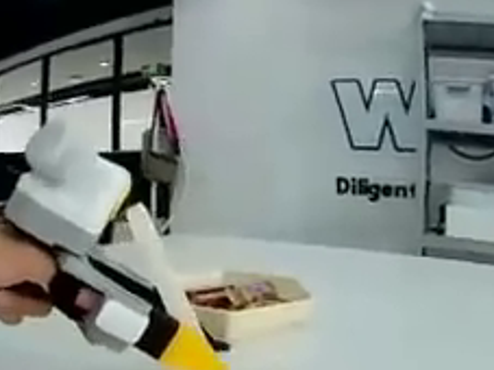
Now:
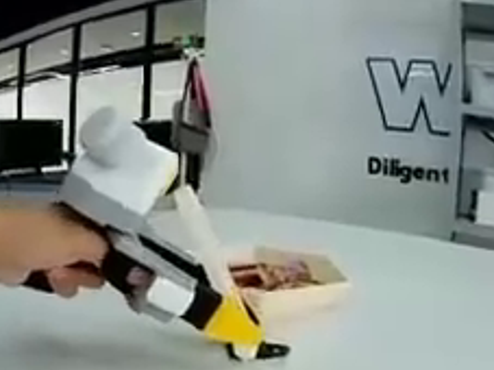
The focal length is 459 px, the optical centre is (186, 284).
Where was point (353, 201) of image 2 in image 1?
[323, 223]
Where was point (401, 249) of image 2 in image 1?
[368, 265]
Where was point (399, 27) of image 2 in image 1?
[362, 47]
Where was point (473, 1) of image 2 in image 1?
[434, 18]
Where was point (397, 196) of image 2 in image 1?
[366, 215]
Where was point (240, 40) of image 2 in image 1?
[206, 67]
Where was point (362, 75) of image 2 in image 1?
[327, 96]
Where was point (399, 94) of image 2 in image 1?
[364, 114]
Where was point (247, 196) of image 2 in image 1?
[215, 222]
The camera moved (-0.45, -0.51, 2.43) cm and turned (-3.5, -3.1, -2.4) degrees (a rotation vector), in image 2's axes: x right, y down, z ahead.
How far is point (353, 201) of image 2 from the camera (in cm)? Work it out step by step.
In image 1: (323, 223)
Lens distortion: too large to triangulate
Depth: about 260.5 cm
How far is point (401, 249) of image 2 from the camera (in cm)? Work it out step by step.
In image 1: (368, 265)
Lens distortion: too large to triangulate
Depth: about 85.7 cm
